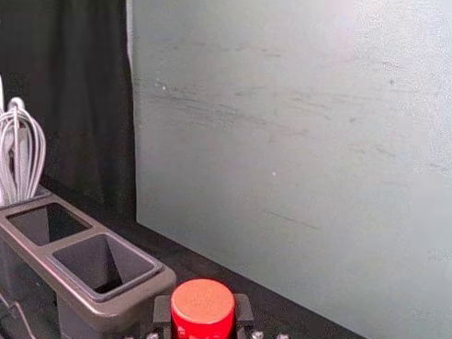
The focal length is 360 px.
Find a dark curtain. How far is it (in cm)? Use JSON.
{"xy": [3, 28], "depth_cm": 78.9}
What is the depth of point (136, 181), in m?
1.068
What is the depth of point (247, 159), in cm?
79.3
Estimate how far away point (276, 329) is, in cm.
40.3
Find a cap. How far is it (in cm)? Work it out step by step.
Position in the image: (204, 313)
Endpoints: (171, 319), (235, 319)
Size in pixels = 235 - 171 = 64 px
Actual size ≈ 2.5 cm
Depth = focal length × actual size / size in pixels = 360 × 2.5 / 64 = 14.1 cm
